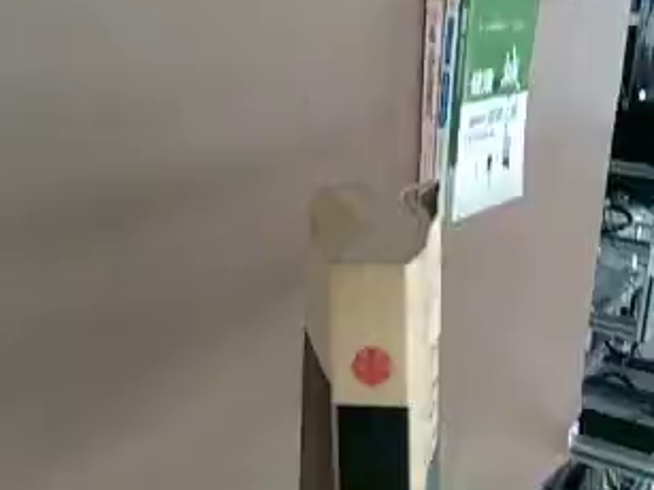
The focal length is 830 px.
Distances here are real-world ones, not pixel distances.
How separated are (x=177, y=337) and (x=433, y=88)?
0.399 m

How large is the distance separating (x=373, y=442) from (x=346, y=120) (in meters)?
0.683

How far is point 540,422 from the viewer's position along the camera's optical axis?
4.674ft

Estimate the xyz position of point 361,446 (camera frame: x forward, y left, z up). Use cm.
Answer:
(11.8, -0.5, -2.9)

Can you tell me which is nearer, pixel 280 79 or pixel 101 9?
pixel 101 9

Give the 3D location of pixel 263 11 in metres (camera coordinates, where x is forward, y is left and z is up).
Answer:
(0.667, 0.047, 0.179)

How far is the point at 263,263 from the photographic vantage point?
2.367ft

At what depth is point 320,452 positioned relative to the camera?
0.137 metres

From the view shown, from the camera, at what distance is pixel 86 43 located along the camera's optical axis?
1.786 ft

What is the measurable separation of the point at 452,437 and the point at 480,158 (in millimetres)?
412

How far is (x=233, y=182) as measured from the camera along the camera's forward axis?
0.675 m

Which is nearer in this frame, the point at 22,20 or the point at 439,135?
the point at 22,20

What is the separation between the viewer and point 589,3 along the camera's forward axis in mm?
1236

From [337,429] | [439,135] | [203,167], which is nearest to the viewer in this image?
[337,429]

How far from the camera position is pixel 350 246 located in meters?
0.120

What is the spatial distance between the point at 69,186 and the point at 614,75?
110.0cm

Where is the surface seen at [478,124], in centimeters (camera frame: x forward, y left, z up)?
(90.6, -16.7, 13.1)

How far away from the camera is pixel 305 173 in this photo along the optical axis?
0.750 m

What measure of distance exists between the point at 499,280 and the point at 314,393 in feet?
3.422

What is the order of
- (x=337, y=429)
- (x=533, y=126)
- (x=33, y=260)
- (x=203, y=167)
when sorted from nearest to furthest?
(x=337, y=429) → (x=33, y=260) → (x=203, y=167) → (x=533, y=126)

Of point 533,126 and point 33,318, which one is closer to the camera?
point 33,318

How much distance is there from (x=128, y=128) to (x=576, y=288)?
1057 mm

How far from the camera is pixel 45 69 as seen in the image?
524 millimetres
